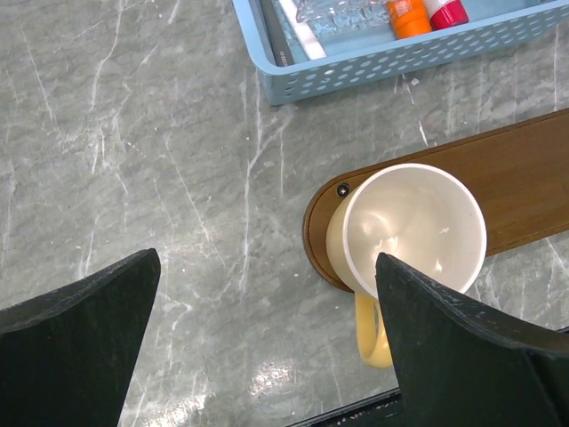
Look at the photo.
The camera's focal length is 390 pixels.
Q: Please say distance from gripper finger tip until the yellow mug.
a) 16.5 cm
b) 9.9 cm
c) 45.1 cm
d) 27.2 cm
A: a)
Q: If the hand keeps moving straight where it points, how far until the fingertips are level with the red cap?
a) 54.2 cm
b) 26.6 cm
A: b)
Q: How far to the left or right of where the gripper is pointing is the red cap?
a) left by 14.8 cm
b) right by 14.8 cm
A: b)
